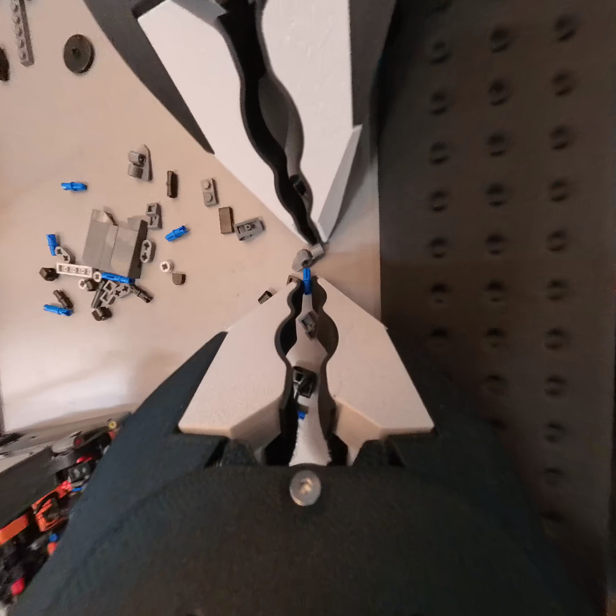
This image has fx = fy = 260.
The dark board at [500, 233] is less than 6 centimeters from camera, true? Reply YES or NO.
NO

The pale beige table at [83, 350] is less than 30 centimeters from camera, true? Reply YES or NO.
YES

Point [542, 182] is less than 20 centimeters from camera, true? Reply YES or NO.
YES

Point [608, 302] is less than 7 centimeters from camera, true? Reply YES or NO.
NO

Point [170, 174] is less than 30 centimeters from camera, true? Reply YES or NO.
YES

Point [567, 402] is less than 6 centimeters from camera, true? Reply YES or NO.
NO

